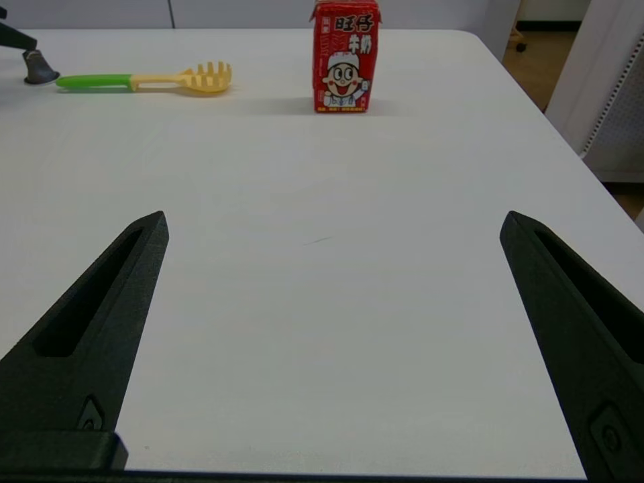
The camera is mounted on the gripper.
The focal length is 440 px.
Checking the red milk carton at (346, 57) against the spot at (442, 79), the one with less depth is the red milk carton at (346, 57).
Checking the coffee capsule at (40, 68) against the white bench at (292, 282), the one with less depth is the white bench.
Checking the spot at (614, 31) against the spot at (490, 463), the one with less depth is the spot at (490, 463).
Checking the spot at (243, 43) against the green-handled yellow pasta fork at (151, 80), the one with less depth is the green-handled yellow pasta fork at (151, 80).
Checking the spot at (595, 96) against the spot at (117, 258), the one with less depth is the spot at (117, 258).
The depth of the spot at (3, 115) is 421 mm.
Straight-line distance, the white bench at (292, 282) to the red milk carton at (346, 57): 250 mm.
